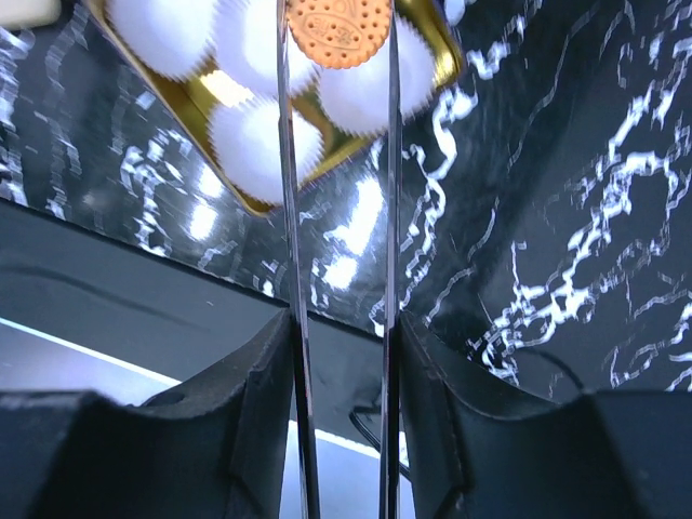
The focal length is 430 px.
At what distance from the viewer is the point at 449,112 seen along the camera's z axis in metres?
0.302

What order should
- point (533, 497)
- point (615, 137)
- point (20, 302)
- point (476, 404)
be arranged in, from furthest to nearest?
point (20, 302)
point (615, 137)
point (476, 404)
point (533, 497)

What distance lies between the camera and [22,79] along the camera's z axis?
0.321 meters

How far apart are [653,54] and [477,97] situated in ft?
0.374

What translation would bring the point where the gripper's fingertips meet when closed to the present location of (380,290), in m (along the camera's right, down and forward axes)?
(0.027, 0.003, 0.213)

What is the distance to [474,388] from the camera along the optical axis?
0.080 m

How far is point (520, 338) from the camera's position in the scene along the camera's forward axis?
367 mm

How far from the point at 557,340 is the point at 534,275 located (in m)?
0.067

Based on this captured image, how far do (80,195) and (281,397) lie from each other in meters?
0.333

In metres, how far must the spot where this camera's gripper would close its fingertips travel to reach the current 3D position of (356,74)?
0.182

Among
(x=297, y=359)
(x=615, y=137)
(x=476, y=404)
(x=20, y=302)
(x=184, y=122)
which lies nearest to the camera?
(x=476, y=404)

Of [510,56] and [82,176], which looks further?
[82,176]

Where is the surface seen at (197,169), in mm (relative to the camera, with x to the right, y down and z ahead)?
(-122, -75, 335)

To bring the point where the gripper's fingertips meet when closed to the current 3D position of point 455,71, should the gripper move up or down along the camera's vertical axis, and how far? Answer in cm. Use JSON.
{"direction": "up", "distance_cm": 13.1}

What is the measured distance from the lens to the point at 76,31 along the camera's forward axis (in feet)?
0.996

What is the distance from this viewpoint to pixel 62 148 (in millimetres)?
339

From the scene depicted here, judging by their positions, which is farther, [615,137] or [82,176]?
[82,176]

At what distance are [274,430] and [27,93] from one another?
0.365 m

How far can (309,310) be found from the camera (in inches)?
14.80

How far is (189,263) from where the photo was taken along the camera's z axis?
369mm

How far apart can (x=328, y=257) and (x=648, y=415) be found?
0.325 meters

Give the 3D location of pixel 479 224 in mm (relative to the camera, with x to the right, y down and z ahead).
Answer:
(101, -31, 331)

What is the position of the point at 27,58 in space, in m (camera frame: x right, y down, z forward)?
(-0.242, -0.154, 0.314)

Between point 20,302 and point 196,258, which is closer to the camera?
point 196,258

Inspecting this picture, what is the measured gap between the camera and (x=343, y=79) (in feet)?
0.881

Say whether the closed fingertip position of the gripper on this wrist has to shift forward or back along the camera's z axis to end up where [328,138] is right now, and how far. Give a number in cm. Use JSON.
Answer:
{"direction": "forward", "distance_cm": 13.6}

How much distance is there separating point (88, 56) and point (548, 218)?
367mm
